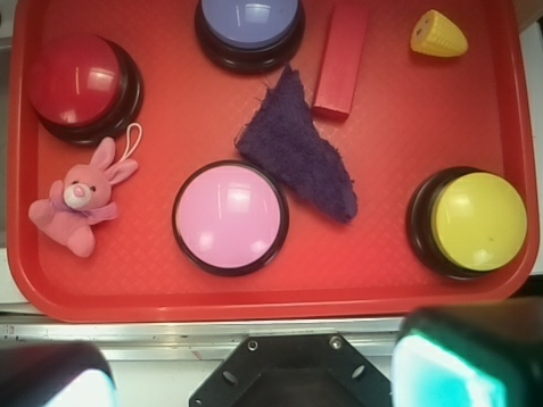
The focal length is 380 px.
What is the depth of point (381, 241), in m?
0.31
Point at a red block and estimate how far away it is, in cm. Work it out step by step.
Pixel: (342, 59)
Edges: (324, 57), (358, 65)
Size in pixels = √((358 − 324)² + (65 − 57)²) = 35 px
Actual size ≈ 2.9 cm
Depth = focal length × actual size / size in pixels = 380 × 2.9 / 35 = 31.5 cm
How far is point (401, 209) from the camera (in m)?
0.31
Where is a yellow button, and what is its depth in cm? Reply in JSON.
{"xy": [478, 213], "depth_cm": 27.5}
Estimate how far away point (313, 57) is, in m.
0.31
